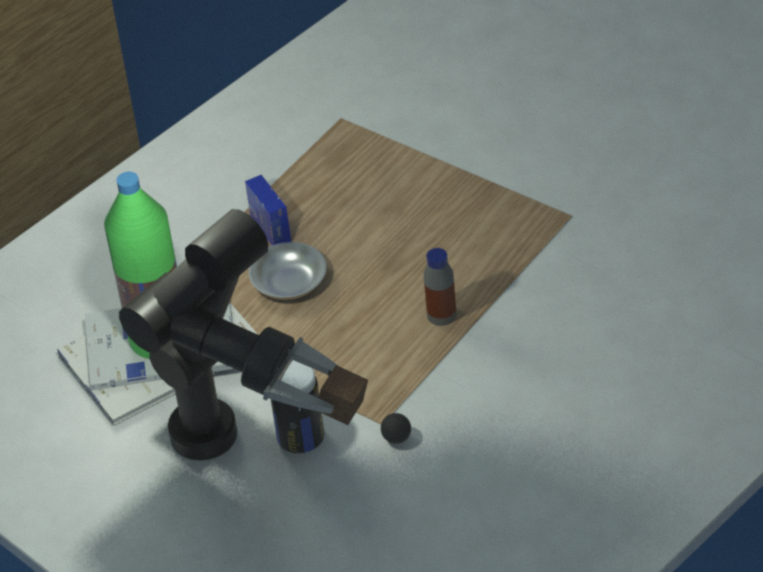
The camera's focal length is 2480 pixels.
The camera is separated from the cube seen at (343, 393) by 310 centimeters.
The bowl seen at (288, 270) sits 368 centimeters from the camera.
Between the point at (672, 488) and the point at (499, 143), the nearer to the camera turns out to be the point at (672, 488).
